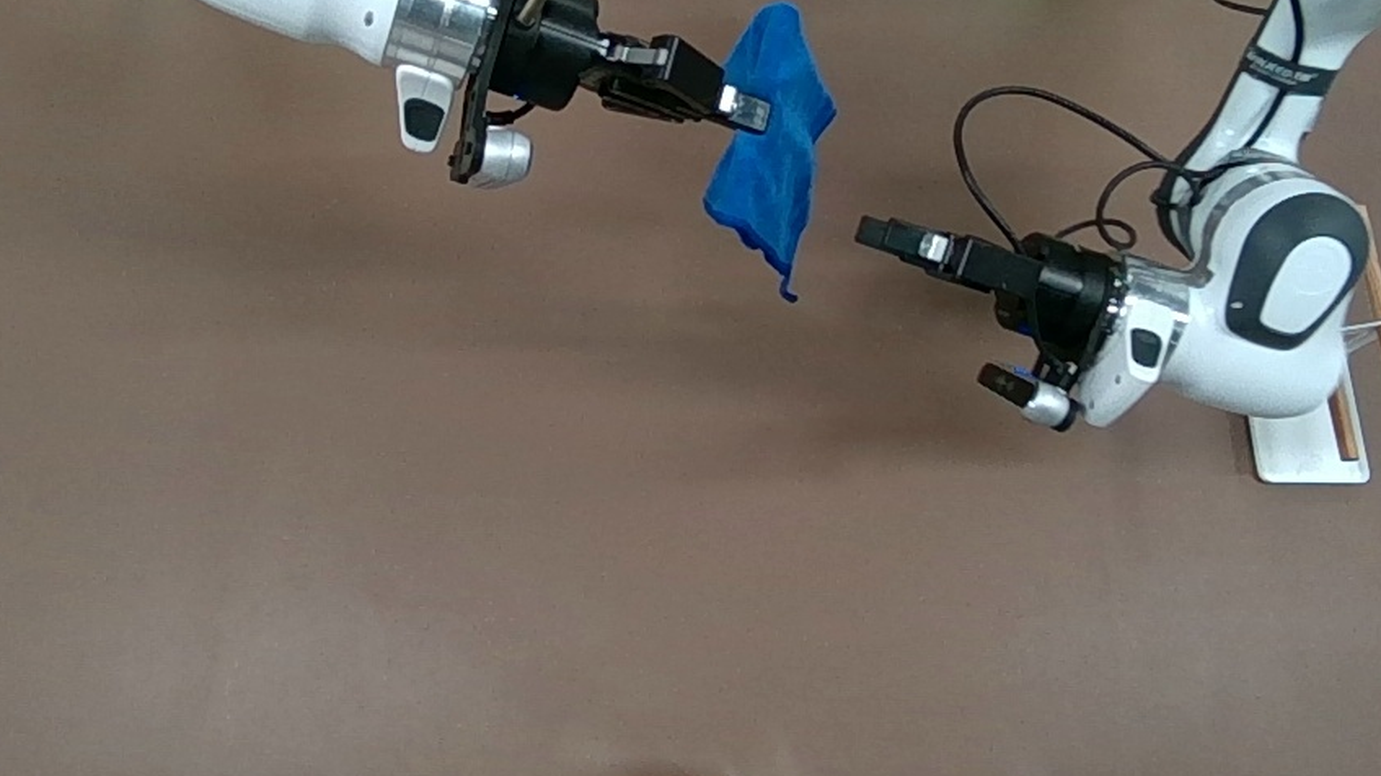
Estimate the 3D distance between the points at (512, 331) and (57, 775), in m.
0.592
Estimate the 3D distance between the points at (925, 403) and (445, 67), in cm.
67.4
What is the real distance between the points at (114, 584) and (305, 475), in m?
0.207
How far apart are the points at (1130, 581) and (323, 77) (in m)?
1.028
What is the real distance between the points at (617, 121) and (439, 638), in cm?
58.8
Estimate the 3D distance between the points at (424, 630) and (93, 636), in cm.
32.5
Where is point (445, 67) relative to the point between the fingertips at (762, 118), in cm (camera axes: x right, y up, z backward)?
-18.9, 1.5, 8.4
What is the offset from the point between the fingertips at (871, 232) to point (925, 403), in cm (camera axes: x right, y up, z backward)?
11.7, -16.0, -32.1
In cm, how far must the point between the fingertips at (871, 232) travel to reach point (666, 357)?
39.1
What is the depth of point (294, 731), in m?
0.999
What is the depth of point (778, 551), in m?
1.047
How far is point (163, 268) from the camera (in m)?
1.167
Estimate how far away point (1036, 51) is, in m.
1.243
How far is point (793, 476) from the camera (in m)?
1.073
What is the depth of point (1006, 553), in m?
1.042
